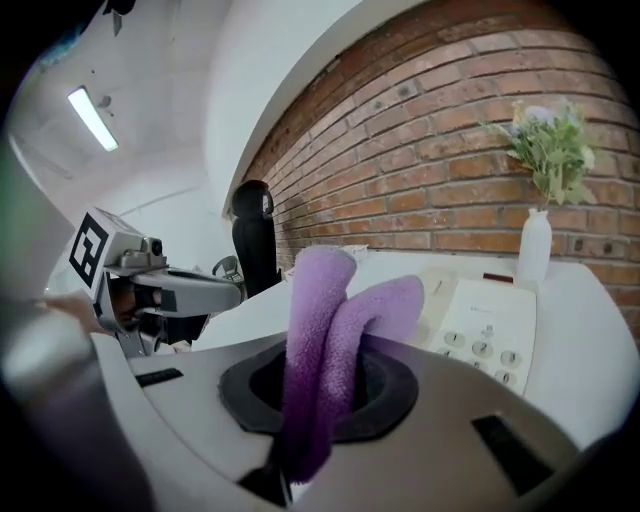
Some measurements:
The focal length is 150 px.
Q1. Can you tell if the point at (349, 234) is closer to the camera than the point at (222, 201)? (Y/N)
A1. Y.

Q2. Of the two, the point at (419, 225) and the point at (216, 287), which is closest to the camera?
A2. The point at (216, 287).

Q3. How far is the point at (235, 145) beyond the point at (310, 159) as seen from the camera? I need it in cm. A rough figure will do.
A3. 21cm.

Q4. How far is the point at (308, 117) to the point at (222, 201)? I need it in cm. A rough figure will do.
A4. 189cm.

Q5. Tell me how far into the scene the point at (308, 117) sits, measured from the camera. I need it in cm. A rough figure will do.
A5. 50cm.

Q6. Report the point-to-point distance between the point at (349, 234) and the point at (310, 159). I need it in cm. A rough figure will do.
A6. 37cm.

